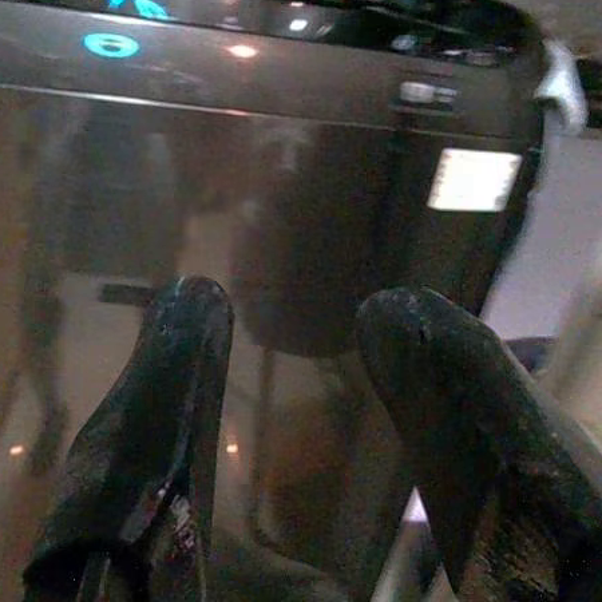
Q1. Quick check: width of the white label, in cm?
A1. ~4.2 cm

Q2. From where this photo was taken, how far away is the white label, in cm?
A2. ~38.8 cm

